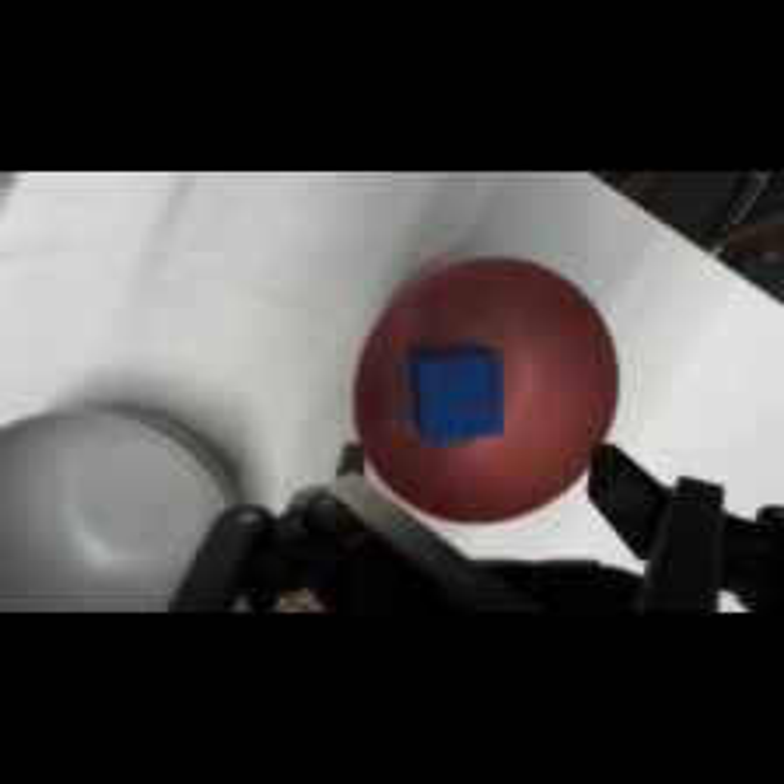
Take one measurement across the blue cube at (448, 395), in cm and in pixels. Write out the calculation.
Physical span ~ 6.1 cm
Endpoints: (411, 395), (502, 395)
Span in the image = 502 - 411 = 91 px
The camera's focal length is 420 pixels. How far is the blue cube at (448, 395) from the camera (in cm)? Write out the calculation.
Distance = focal length * physical span / span in the image = 420 * 6.1 / 91 = 28.2 cm
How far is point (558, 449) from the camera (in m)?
0.307
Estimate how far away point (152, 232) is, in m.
0.282
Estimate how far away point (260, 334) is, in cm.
30.2
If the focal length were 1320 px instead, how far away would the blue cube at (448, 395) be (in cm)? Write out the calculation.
Distance = focal length * physical span / span in the image = 1320 * 6.1 / 91 = 88.5 cm
